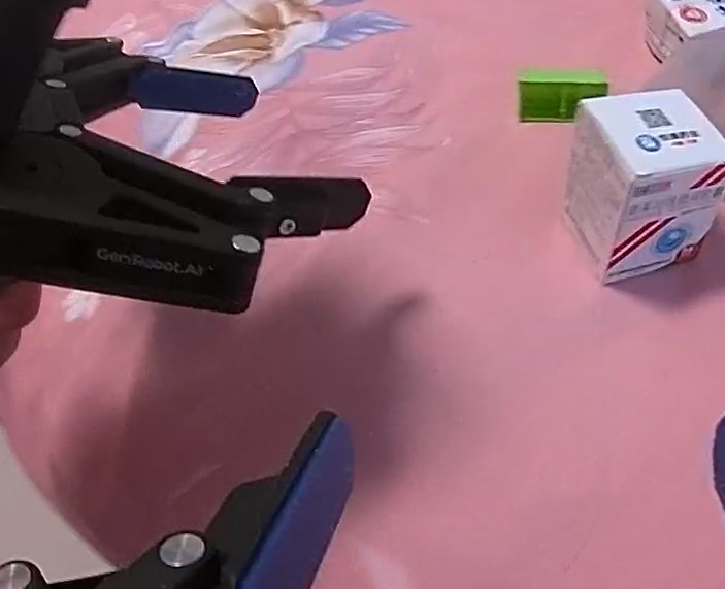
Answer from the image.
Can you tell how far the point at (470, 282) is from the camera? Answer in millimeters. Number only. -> 242
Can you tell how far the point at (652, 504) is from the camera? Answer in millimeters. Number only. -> 172
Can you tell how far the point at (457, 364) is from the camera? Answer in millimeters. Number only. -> 223
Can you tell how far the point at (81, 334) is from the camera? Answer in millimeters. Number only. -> 311
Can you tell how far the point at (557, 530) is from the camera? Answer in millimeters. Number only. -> 179
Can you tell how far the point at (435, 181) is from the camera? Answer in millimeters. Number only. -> 281
